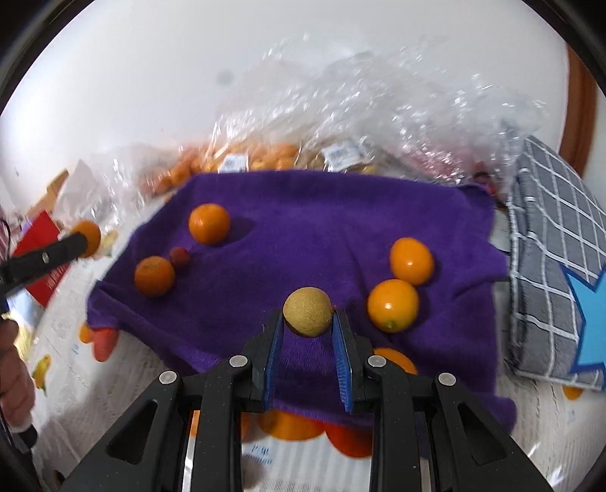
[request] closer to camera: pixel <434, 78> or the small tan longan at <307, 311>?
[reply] The small tan longan at <307, 311> is nearer.
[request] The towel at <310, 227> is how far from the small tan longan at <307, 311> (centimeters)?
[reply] I'd say 12.5 cm.
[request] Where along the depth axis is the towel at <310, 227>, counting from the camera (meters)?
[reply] Around 0.225 m.
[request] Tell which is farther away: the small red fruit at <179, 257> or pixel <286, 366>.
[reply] The small red fruit at <179, 257> is further away.
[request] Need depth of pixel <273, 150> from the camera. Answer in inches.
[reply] 11.8 in.
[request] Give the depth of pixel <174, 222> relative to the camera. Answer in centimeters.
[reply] Approximately 25.3 cm.
